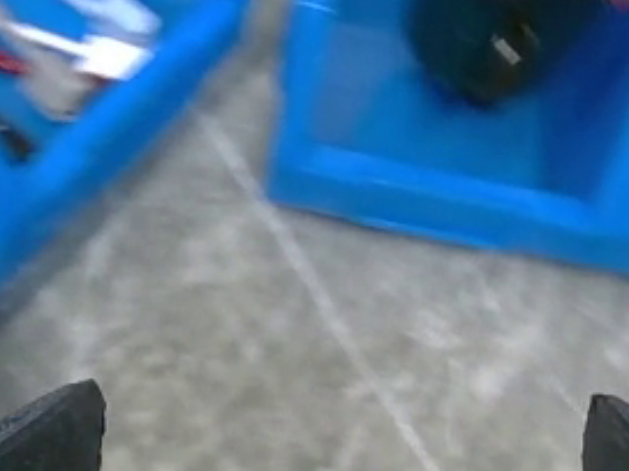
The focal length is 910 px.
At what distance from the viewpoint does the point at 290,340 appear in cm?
40.2

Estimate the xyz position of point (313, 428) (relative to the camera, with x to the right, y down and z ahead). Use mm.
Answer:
(0, 83, 384)

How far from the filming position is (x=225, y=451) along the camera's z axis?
0.37 metres

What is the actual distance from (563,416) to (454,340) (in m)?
0.06

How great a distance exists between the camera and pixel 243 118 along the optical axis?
0.45m

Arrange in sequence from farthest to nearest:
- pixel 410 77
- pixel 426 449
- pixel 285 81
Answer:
1. pixel 410 77
2. pixel 426 449
3. pixel 285 81

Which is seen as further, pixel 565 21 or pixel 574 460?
pixel 574 460

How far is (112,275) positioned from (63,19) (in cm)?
13.6

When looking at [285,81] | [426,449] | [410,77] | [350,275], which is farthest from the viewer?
[410,77]

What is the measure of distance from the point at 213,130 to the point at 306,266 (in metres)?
0.08

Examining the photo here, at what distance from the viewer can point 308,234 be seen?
42.9cm

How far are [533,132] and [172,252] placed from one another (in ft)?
0.66

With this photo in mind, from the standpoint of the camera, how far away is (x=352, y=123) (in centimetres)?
46.1

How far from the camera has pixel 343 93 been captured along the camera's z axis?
18.44 inches

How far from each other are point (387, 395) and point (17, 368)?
0.16 metres

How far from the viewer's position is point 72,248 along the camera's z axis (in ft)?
1.33

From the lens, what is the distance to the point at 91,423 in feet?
0.49

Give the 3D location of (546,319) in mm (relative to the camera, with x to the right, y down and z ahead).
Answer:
(112, 41, 428)

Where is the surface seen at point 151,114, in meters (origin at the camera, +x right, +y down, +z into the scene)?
(-0.070, -0.052, 0.403)

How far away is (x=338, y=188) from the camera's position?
0.39 metres

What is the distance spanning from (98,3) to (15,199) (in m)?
0.15

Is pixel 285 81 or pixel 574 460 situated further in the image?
pixel 574 460

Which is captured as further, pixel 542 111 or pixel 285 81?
pixel 542 111
